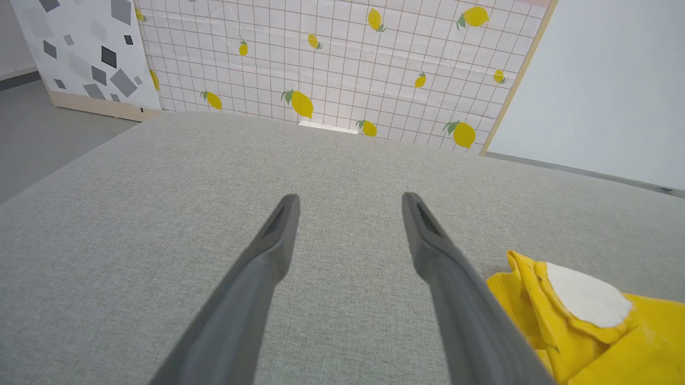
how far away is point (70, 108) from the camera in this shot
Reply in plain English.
Looks like 1087 millimetres.
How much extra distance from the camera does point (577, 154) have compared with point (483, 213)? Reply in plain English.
The gap is 782 millimetres.
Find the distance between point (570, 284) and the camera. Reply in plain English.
I'd say 204 millimetres.
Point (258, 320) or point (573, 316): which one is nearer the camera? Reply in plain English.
Point (258, 320) is closest.
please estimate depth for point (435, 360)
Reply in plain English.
The depth is 175 millimetres.
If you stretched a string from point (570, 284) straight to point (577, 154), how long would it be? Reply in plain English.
Around 1227 millimetres, point to point.
